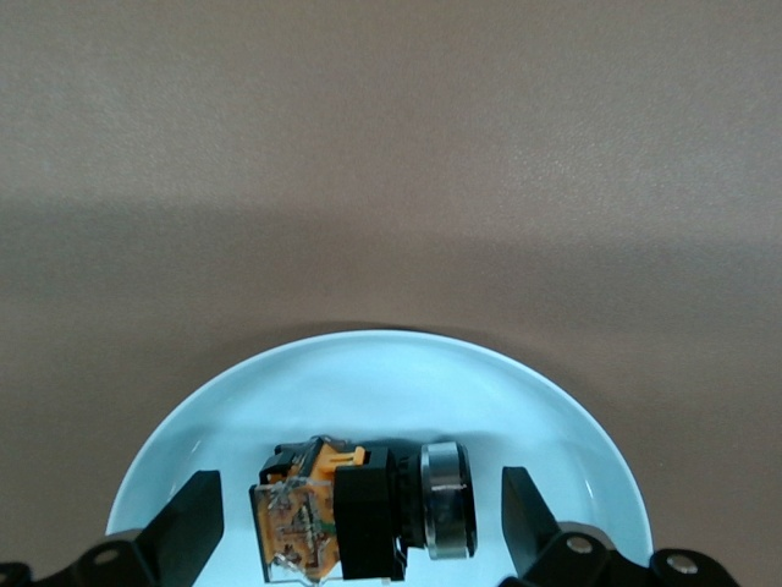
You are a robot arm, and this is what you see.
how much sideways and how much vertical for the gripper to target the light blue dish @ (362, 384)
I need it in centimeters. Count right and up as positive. [-0.1, 3.3]
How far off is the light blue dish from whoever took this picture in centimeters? 16.1
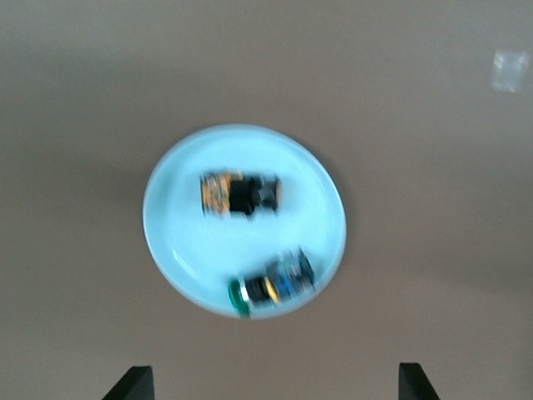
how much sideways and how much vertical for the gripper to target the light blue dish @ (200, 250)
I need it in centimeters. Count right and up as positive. [-9.2, 0.6]
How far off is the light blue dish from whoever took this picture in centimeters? 40.4
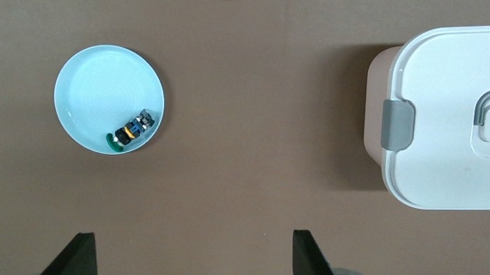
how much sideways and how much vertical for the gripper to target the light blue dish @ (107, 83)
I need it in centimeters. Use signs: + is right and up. [-17.8, 7.3]
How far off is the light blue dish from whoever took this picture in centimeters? 56.3
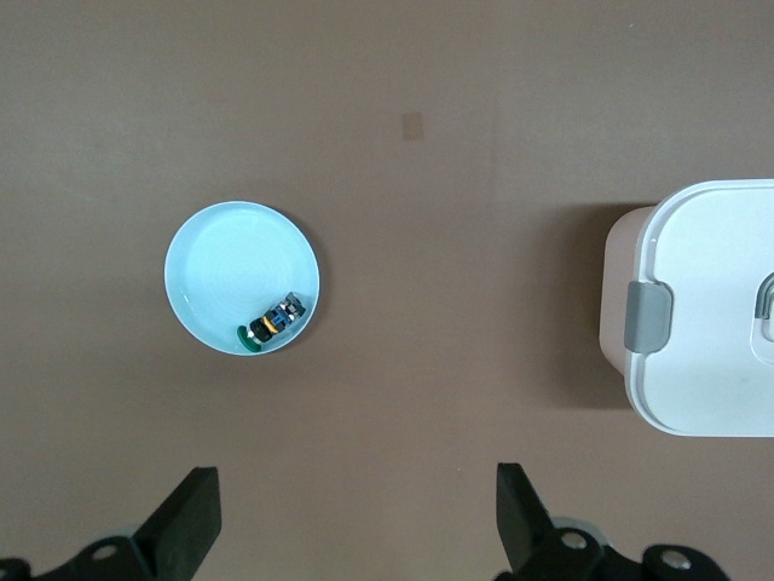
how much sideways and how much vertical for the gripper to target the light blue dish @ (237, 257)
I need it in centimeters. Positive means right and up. [-17.5, 7.3]
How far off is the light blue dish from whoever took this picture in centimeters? 56.3
